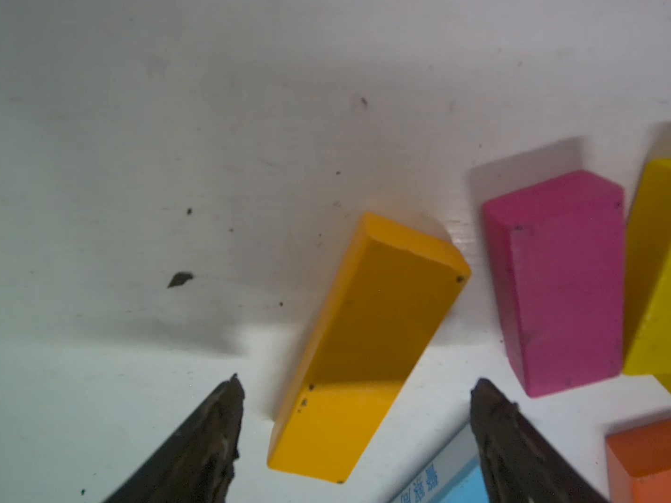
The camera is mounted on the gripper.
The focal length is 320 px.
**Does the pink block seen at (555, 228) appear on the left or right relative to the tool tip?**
Right, no doubt.

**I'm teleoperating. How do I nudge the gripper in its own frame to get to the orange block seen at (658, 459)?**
Move the gripper 11.6 centimetres to the right, 4.5 centimetres down and 0.7 centimetres forward.

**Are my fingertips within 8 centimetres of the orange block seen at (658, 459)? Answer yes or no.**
no

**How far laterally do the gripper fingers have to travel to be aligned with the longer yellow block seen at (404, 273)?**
1.2 centimetres to the right or so.

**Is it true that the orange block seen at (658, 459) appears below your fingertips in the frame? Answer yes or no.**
Yes.

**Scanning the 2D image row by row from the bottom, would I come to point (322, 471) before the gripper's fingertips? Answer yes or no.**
Yes.

